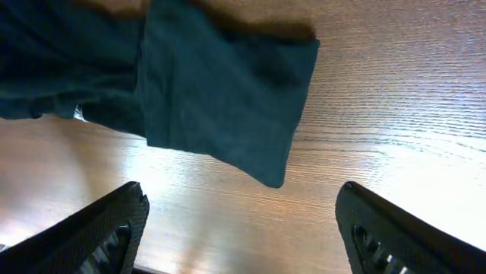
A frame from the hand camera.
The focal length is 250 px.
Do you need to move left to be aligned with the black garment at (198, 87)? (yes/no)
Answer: yes
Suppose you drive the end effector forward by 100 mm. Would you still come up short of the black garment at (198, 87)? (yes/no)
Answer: yes
